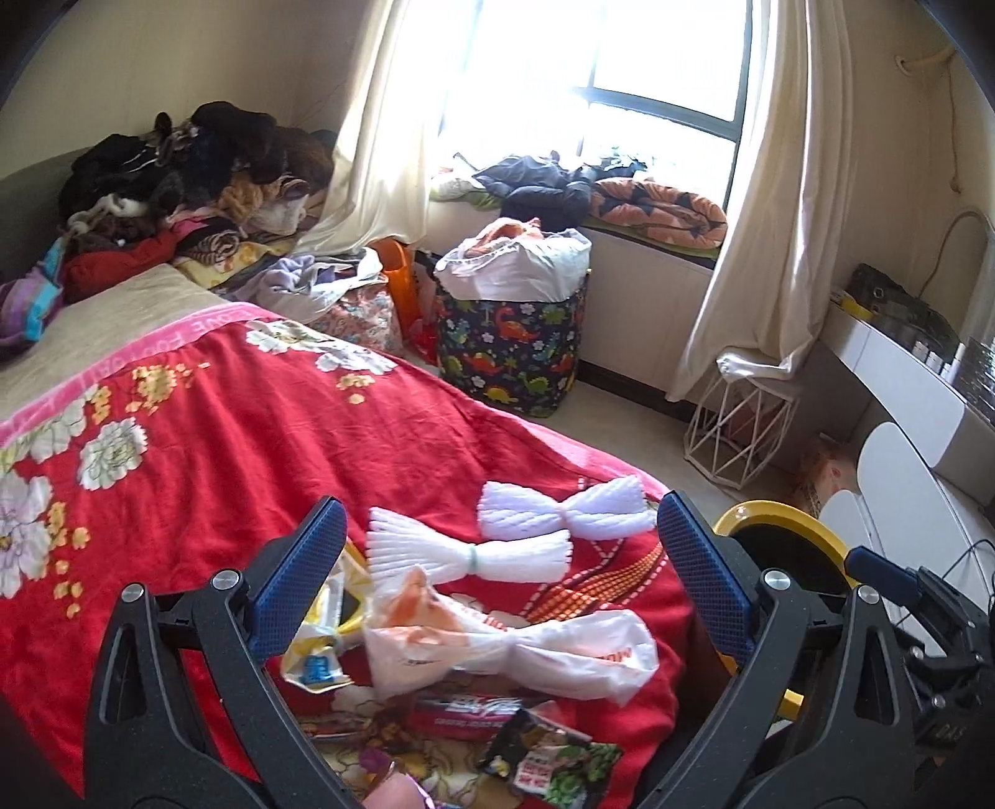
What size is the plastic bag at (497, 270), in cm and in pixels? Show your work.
Physical size ≈ 50.6 cm
Edges: (436, 276), (590, 263)
Size in the image = √((590 − 436)² + (276 − 263)²) = 155 px
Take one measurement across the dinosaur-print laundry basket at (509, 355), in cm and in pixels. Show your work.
Physical size ≈ 50.4 cm
Edges: (438, 349), (579, 343)
Size in the image = √((579 − 438)² + (349 − 343)²) = 141 px
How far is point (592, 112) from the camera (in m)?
1.696
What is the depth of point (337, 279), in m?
1.222
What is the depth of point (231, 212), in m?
1.125
